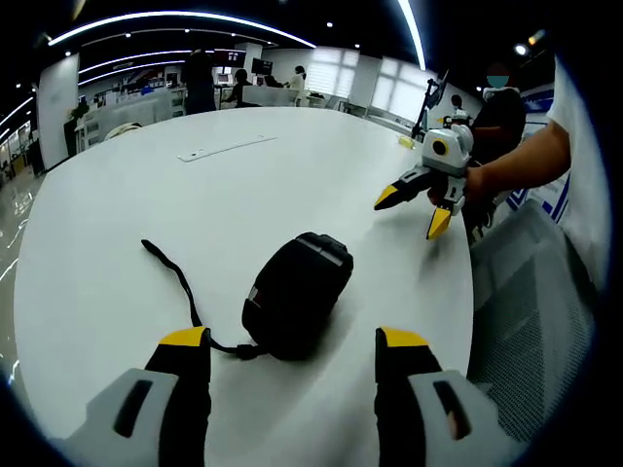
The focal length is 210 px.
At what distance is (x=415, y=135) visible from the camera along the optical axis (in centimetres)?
179.2

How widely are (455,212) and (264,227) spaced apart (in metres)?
0.267

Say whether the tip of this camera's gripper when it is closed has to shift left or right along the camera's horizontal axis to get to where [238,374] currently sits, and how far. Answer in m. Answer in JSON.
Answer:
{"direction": "left", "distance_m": 0.052}

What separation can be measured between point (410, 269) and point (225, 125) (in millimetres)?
706

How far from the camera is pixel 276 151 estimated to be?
1.534 ft

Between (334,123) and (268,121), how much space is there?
418 millimetres

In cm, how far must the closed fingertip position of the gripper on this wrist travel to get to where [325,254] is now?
5.0

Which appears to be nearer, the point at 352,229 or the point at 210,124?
the point at 352,229

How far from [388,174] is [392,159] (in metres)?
0.218

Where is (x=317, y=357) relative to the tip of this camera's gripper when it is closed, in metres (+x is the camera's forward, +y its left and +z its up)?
(0.032, -0.009, -0.040)

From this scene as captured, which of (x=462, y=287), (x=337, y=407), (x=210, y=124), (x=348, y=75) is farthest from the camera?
(x=348, y=75)

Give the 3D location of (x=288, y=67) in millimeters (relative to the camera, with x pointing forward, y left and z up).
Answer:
(4881, 457, 5400)

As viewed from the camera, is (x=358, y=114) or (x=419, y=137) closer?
(x=419, y=137)

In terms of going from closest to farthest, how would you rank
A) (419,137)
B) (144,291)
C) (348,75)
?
(144,291), (419,137), (348,75)

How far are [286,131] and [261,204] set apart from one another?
1.540 feet

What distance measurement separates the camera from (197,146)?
0.436 metres

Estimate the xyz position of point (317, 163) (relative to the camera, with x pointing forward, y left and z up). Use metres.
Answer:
(0.448, -0.034, 0.167)

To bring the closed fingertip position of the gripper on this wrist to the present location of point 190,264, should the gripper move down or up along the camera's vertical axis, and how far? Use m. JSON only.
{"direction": "up", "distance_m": 0.030}

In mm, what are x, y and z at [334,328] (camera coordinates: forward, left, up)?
(170, -28, -82)

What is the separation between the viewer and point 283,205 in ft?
0.973

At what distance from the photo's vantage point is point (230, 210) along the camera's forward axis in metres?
0.266

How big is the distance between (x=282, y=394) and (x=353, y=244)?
19.5 cm

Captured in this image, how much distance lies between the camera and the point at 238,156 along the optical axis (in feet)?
1.358

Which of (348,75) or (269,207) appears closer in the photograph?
(269,207)

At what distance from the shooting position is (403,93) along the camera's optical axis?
3.931 meters

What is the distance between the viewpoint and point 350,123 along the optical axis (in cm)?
113.7

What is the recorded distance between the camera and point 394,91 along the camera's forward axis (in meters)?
4.032
